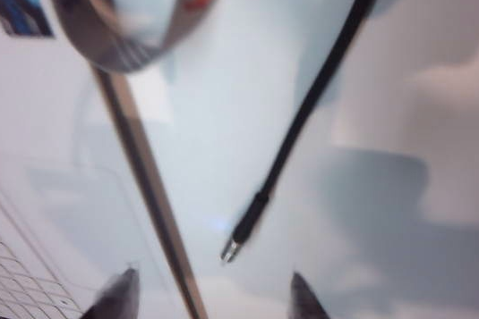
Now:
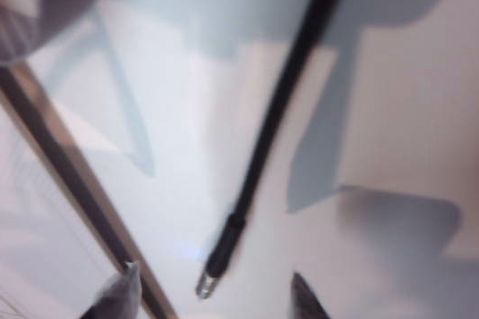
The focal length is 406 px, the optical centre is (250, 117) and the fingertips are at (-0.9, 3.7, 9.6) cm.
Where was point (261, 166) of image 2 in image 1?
[286, 157]
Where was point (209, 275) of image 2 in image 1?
[235, 240]
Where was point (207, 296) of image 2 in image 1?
[230, 260]
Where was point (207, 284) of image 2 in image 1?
[232, 248]
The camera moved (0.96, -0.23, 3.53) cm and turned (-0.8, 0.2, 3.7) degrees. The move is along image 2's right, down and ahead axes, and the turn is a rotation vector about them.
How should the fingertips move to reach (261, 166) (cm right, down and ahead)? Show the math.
Match in image 1: (286, 157)
Lens distortion: small
Corrected for the turn = (286, 157) rotated by (0.8, -0.2, -3.7) degrees = (287, 149)
Parallax in x = 287 - 261 = 26 px
Pixels from centre = 287 - 250 = 37 px
Depth = (focal length * move right - pixels from centre * move ahead) / parallax = (406 * 0.96 - 37 * 3.53) / 26 = (389.76 - 130.61) / 26 = 259.15 / 26 = 10.0 cm
Right of the camera = (x - centre x) * depth / focal length = (261 - 250) * 10.0 / 406 = 0.3 cm
Down from the camera = (y - centre y) * depth / focal length = (166 - 117) * 10.0 / 406 = 1.2 cm
From the fingertips = (right, down, depth) - fingertips = (0.3, 1.2, 10.0) - (-0.9, 3.7, 9.6) = (1.2, -2.5, 0.4) cm
Between the fingers? no
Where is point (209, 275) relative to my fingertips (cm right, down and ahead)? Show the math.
Match in image 1: (235, 240)
Lens distortion: small
Corrected for the turn = (235, 240) rotated by (0.8, -0.2, -3.7) degrees = (241, 235)
Parallax in y = 235 - 275 = -40 px
Pixels from centre = 235 - 117 = 118 px
Depth = (focal length * move down - pixels from centre * move ahead) / parallax = (406 * (-0.23) - 118 * 3.53) / (-40) = (-93.38 - 416.54) / (-40) = -509.92 / (-40) = 12.7 cm
Right of the camera = (x - centre x) * depth / focal length = (209 - 250) * 12.7 / 406 = -1.3 cm
Down from the camera = (y - centre y) * depth / focal length = (275 - 117) * 12.7 / 406 = 4.9 cm
From the fingertips = (right, down, depth) - fingertips = (-1.3, 4.9, 12.7) - (-0.9, 3.7, 9.6) = (-0.4, 1.2, 3.1) cm
Between the fingers? no
